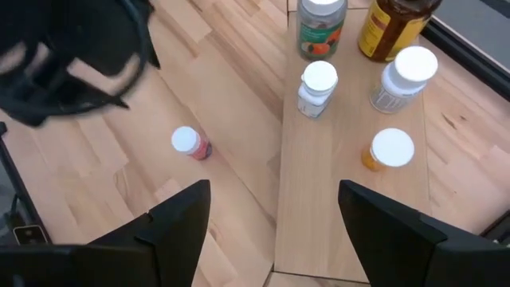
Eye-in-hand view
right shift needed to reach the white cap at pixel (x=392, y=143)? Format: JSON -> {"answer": true}
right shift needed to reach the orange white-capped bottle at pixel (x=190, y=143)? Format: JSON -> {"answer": false}
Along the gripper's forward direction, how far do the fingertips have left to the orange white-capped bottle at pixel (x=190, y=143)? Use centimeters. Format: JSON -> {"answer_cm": 25.1}
